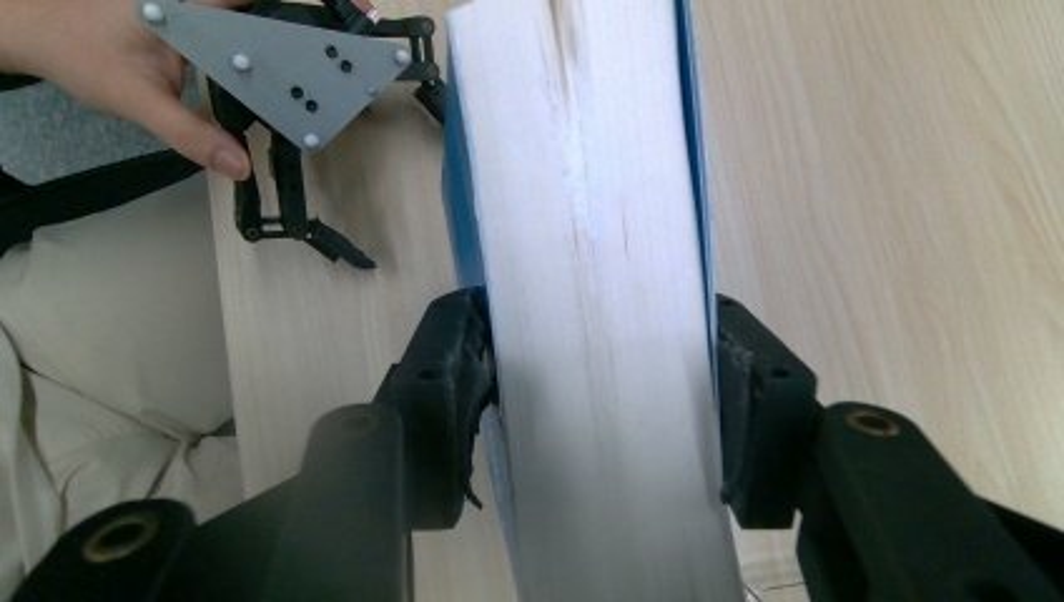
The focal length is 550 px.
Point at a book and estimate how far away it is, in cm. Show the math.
Position in the image: (573, 184)
Edges: (493, 309), (711, 290)
Apparent size = √((711 − 493)² + (309 − 290)²) = 219 px
Actual size ≈ 3.5 cm
Distance = focal length × actual size / apparent size = 550 × 3.5 / 219 = 8.8 cm
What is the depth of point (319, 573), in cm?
4.8
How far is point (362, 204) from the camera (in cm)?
33.4
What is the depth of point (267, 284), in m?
0.328
